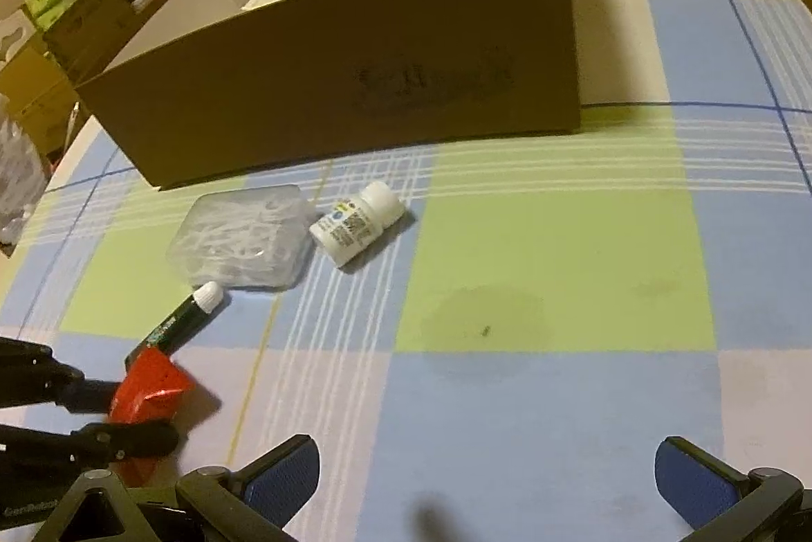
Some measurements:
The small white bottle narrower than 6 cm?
yes
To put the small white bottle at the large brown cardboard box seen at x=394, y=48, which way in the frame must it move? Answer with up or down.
up
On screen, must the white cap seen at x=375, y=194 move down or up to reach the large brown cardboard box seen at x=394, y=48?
up
